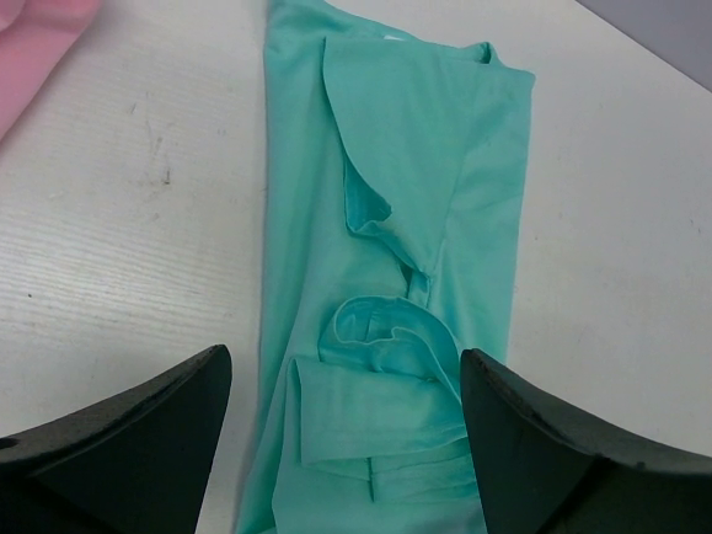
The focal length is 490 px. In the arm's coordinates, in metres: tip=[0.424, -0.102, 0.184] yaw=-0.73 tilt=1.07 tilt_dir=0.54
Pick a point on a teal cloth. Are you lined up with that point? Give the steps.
Teal cloth: at (399, 132)
Where the gripper would land if it went straight down: (227, 353)
Gap right in the image ≈ 0.104 m
Gap up in the image ≈ 0.152 m
Image right, in the arm's axes = (cos(yaw), sin(yaw)) = (cos(-0.73), sin(-0.73)) = (0.745, -0.667)
Image up, in the arm's axes = (-sin(yaw), cos(yaw)) = (0.667, 0.745)
Move = gap right × image right + gap up × image up = 0.104 × (0.745, -0.667) + 0.152 × (0.667, 0.745) = (0.179, 0.044) m
Target = tip + move = (0.424, -0.102) + (0.179, 0.044) = (0.603, -0.058) m
Distance to move = √(0.179² + 0.044²) = 0.184 m
Lined up (within 0.02 m)? 0.184 ≥ 0.02, so no
